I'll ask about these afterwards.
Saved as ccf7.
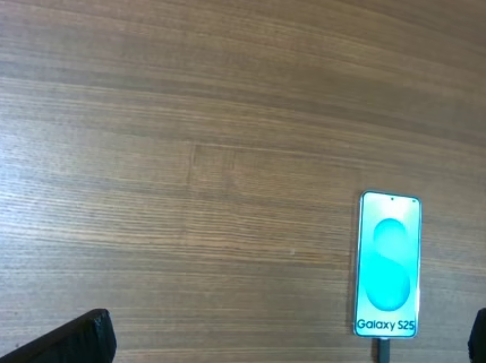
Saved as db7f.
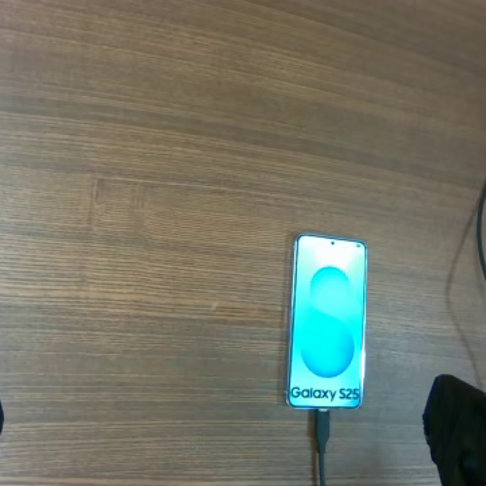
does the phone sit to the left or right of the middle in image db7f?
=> right
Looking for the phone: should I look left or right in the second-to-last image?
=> right
